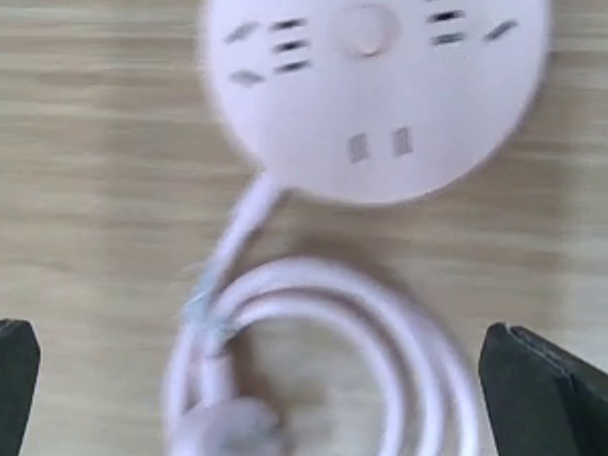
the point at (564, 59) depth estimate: 24.6 centimeters.
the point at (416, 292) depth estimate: 25.9 centimeters.
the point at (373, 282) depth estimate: 26.0 centimeters.
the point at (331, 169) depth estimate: 23.7 centimeters.
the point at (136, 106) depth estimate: 27.8 centimeters.
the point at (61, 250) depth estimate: 28.7 centimeters.
